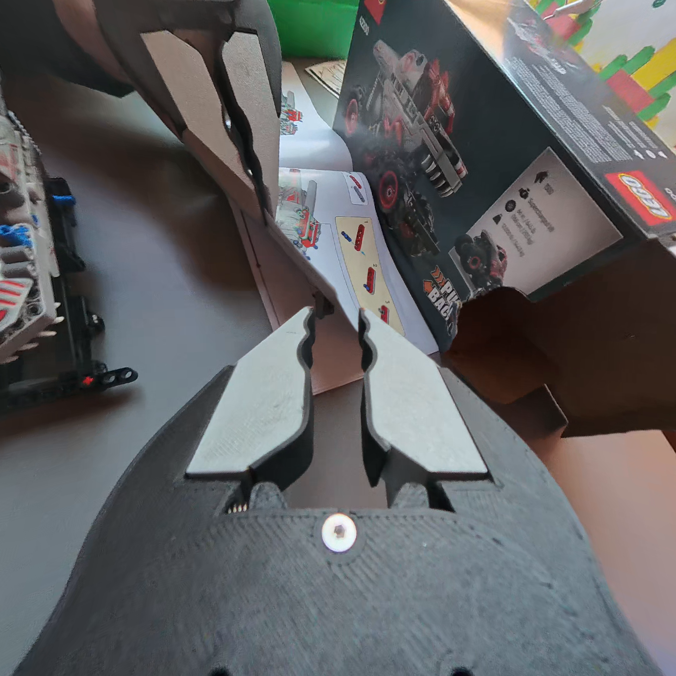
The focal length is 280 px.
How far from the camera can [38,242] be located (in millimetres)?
131

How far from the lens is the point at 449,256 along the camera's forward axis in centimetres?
20.0

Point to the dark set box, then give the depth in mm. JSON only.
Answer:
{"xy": [475, 164], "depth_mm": 166}

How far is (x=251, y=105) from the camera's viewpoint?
0.551ft

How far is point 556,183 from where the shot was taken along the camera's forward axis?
0.133 m

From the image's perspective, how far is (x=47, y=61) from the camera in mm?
202

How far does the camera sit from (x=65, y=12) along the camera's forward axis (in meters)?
0.164

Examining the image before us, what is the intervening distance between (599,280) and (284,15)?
40.6 centimetres

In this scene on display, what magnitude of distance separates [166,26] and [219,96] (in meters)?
0.034

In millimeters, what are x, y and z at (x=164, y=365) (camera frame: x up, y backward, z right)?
(-18, -182, -111)

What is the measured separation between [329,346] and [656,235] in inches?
6.84

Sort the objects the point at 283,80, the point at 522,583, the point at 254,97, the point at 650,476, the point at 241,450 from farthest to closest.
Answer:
1. the point at 283,80
2. the point at 650,476
3. the point at 254,97
4. the point at 241,450
5. the point at 522,583

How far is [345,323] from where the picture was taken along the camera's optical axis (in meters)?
0.225

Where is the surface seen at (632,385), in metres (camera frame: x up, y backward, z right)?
(-0.031, -0.188, 0.195)

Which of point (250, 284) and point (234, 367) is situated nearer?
point (234, 367)

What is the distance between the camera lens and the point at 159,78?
5.72 inches

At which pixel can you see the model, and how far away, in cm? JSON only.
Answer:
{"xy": [25, 274], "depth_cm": 11.9}

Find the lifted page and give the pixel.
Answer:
(311,263)

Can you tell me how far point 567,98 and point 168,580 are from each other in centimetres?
24.1

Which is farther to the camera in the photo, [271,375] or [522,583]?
[271,375]
